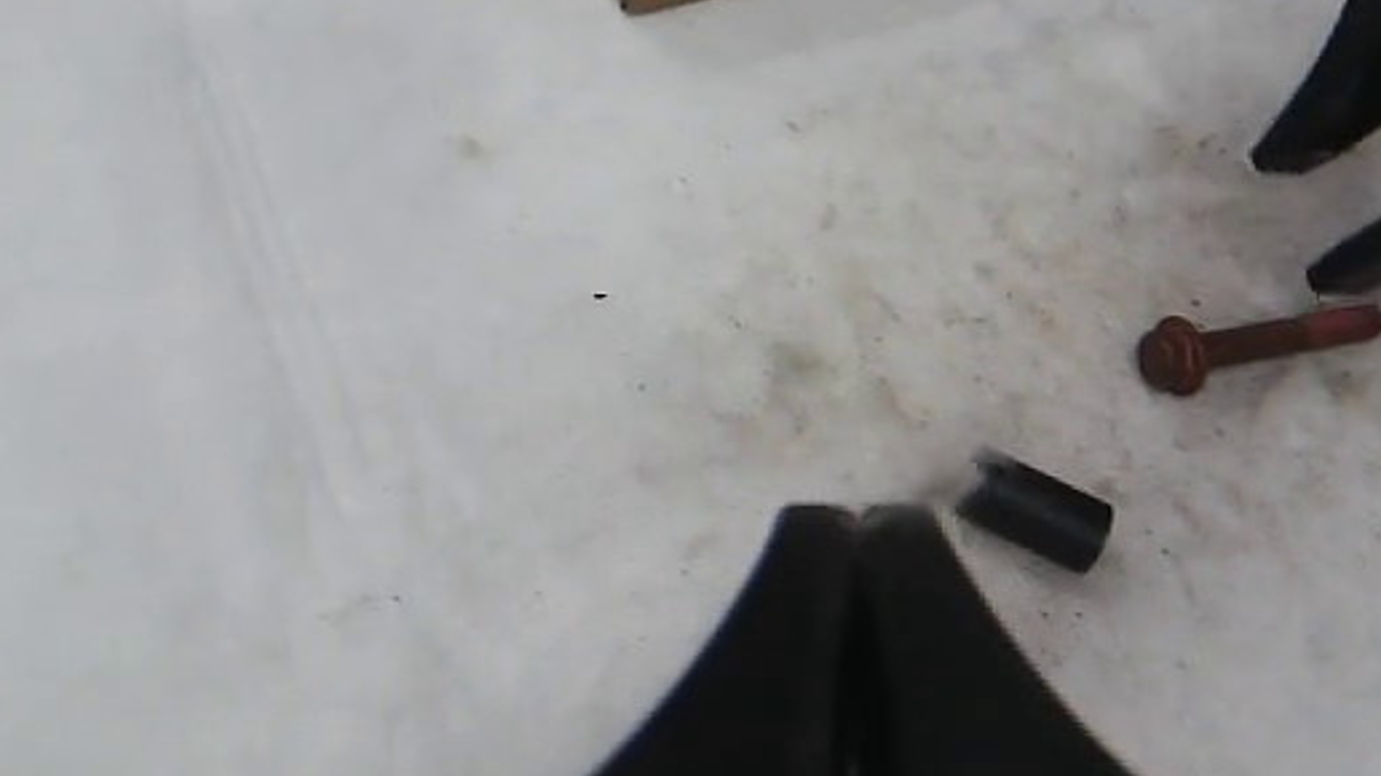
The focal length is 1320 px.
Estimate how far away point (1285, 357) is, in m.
0.359
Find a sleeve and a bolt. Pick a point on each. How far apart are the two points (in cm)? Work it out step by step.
Sleeve: at (1037, 515), depth ≈ 30.3 cm
Bolt: at (1253, 343), depth ≈ 34.5 cm
Difference across the image ≈ 7.3 cm
Depth difference = 34.5 − 30.3 = 4.2 cm
Straight-line distance = √(difference across the image² + depth difference²) = √(7.3² + 4.2²) = 8.4 cm
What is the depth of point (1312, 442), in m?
0.346
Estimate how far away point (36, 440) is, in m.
0.283
